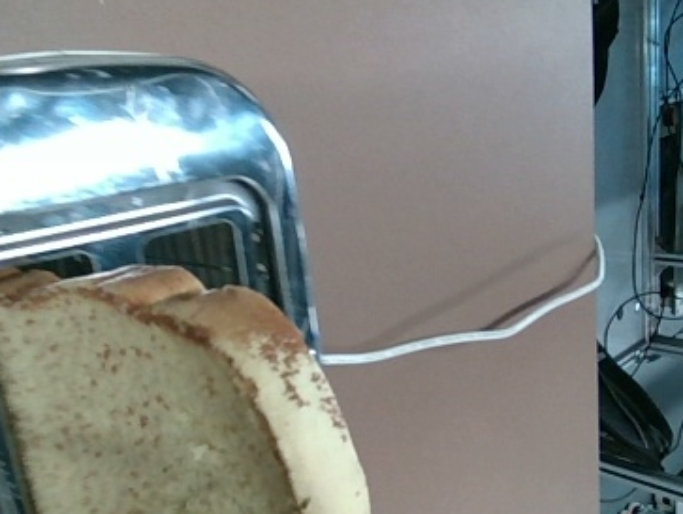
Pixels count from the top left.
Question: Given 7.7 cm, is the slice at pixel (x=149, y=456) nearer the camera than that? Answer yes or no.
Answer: No

